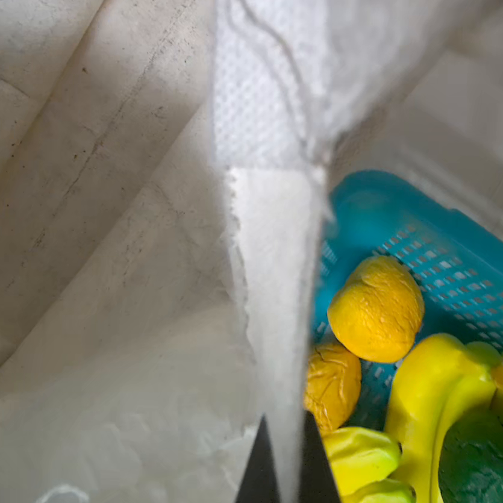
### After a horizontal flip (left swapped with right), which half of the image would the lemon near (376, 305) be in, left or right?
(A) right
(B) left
B

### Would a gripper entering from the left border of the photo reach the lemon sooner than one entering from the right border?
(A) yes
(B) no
B

